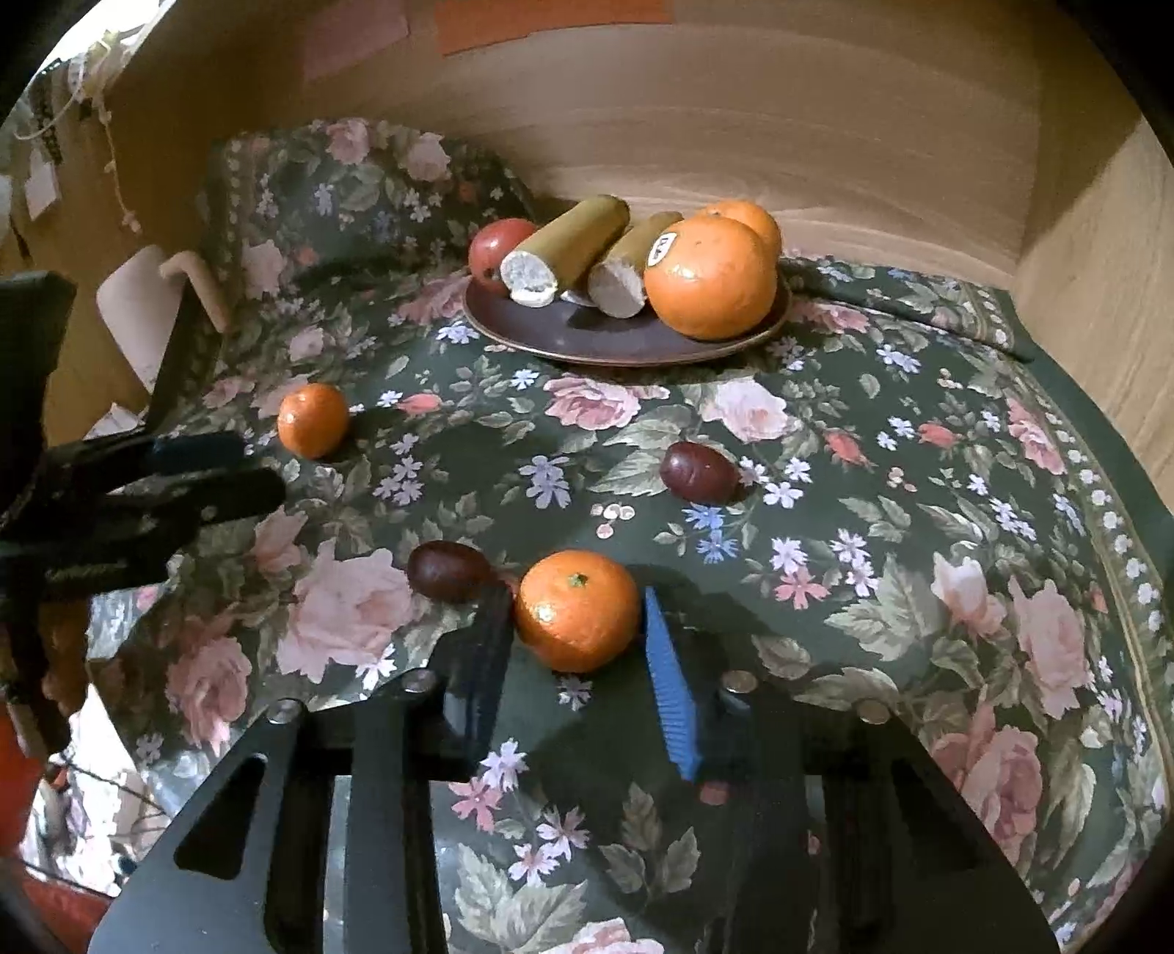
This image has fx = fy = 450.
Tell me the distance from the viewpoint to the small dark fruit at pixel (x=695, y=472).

14.7 cm

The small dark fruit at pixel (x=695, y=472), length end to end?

2.8 cm

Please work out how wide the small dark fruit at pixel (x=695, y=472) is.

1.9 cm

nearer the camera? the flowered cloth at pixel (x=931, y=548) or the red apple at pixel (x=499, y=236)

The flowered cloth

